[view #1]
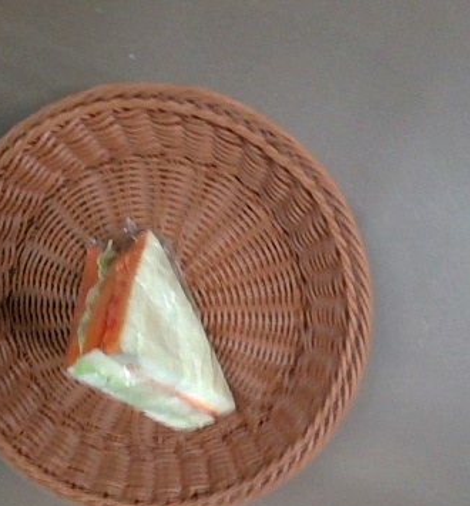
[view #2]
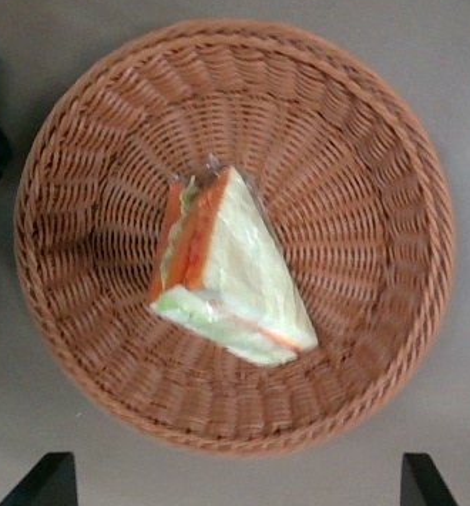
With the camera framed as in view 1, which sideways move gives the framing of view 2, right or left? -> left
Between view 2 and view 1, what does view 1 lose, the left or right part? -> left
